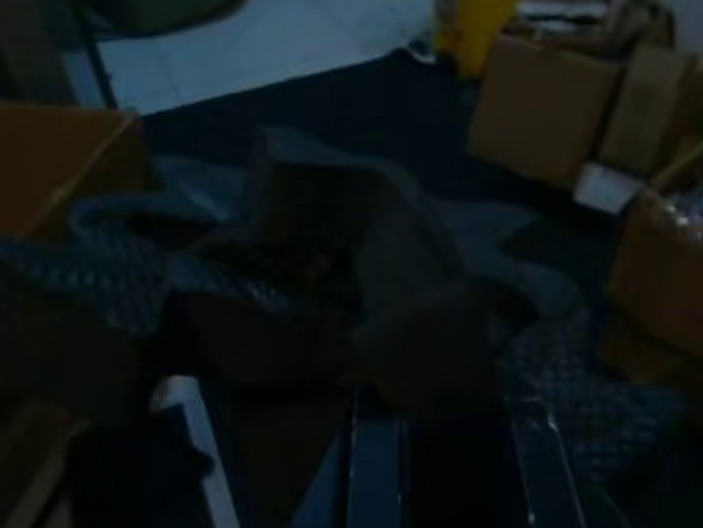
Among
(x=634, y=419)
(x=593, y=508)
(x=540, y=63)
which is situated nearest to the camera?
(x=593, y=508)

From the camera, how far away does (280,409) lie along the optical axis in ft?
0.373

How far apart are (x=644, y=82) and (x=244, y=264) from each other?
3.925ft

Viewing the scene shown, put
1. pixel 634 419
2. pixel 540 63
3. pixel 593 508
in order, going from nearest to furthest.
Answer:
pixel 593 508
pixel 634 419
pixel 540 63

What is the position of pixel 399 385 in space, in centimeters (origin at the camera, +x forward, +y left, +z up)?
(8.8, -0.6, -1.6)

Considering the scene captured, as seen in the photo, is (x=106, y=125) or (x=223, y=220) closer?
(x=223, y=220)

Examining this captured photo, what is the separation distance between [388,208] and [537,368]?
0.105 feet

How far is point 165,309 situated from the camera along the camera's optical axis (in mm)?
109

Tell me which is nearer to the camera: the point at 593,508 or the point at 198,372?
the point at 593,508

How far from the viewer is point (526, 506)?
72 millimetres

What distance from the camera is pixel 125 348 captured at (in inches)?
4.09

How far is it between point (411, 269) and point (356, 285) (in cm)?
1.3

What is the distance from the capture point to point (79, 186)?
1.907 feet

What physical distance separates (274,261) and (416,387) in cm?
3.6

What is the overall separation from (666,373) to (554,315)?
36.98 inches

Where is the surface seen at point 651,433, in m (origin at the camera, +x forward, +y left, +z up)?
(0.096, -0.043, -0.024)

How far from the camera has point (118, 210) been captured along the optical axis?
0.429 feet

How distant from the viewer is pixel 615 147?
1.205 m

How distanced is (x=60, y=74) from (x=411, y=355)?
90.4 centimetres

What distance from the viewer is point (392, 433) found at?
0.084 m

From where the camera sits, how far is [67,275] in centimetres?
11.0

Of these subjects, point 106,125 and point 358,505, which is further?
point 106,125

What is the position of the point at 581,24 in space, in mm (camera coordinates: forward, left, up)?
(1222, -403, 419)
